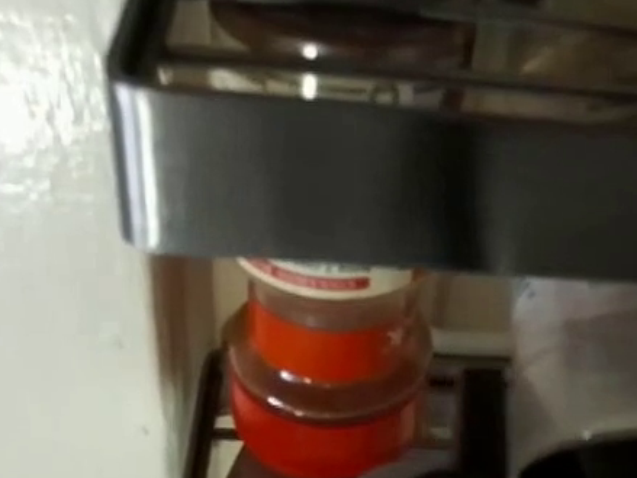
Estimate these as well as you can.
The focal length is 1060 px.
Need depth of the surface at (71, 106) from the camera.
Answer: 20.4 cm
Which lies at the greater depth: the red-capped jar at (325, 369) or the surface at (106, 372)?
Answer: the surface at (106, 372)
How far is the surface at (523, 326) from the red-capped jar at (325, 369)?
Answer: 6.7 cm
